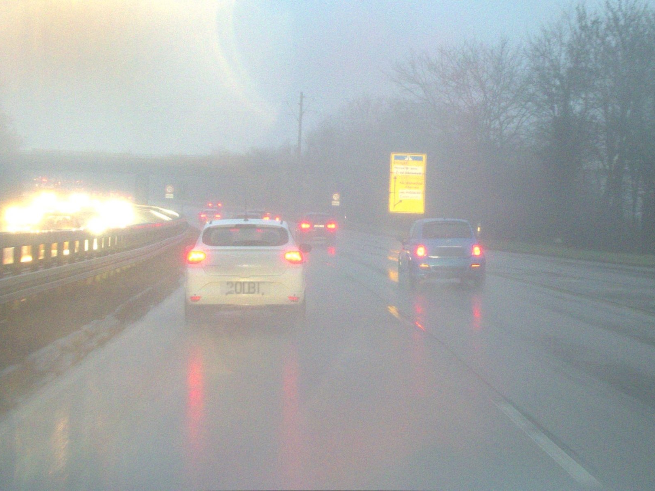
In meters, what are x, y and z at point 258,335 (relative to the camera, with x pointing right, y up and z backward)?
(-0.91, -1.18, -18.57)

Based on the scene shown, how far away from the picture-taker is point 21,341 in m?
15.6

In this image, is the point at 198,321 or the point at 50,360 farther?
the point at 198,321

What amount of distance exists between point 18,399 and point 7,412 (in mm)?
547

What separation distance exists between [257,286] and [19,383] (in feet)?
22.3

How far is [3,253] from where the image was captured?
18547 mm

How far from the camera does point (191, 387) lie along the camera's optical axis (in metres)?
18.6

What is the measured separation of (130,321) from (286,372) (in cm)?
217

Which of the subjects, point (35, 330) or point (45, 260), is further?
point (45, 260)

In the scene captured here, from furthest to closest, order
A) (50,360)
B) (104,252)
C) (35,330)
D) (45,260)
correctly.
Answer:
(104,252) → (45,260) → (35,330) → (50,360)

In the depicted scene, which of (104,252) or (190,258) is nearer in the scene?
(190,258)

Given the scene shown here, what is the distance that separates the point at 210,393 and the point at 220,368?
341mm

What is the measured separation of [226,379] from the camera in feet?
61.0

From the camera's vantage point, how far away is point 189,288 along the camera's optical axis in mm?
18649

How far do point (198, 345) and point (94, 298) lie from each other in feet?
18.6

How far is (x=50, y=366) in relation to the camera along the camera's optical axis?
13.6 metres

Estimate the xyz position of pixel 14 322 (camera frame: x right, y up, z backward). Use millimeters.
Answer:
(-4011, -984, -17953)

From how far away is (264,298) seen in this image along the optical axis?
1855 cm

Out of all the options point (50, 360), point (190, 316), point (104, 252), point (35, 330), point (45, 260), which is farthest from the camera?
point (104, 252)

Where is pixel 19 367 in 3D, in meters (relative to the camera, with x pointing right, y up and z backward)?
(-2.92, -1.15, -13.27)

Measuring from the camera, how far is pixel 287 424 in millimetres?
18514

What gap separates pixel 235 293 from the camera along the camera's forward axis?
60.8 ft

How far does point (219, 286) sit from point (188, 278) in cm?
42
